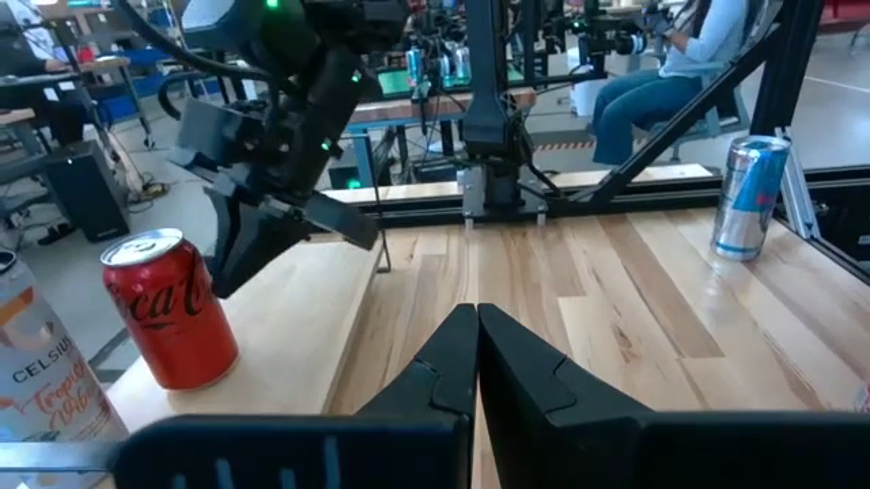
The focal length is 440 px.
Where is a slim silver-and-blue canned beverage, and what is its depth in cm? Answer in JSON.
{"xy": [759, 151], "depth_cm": 45.4}
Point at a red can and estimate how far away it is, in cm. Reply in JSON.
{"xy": [155, 273], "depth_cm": 31.3}
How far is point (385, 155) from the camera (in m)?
2.78
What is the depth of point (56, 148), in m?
3.25
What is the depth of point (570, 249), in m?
0.58
